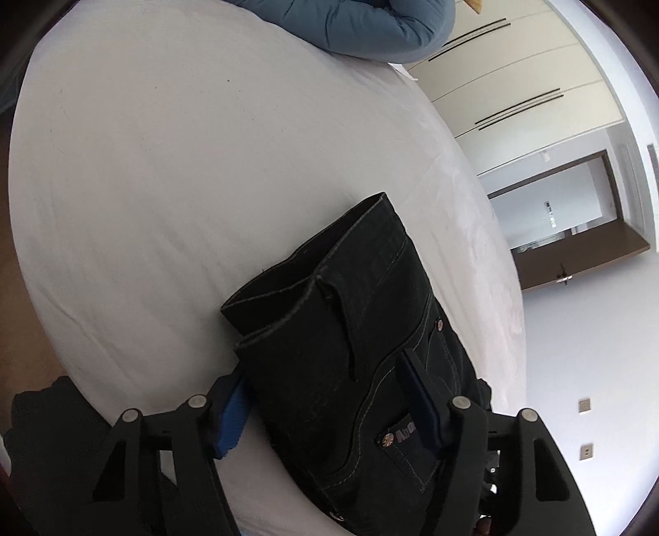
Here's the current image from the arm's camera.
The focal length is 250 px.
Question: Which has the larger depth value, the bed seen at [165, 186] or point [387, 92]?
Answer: Point [387, 92]

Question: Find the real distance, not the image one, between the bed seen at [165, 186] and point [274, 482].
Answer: 17.3cm

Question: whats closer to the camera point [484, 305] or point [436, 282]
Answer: Point [436, 282]

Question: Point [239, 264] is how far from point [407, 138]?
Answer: 45.1cm

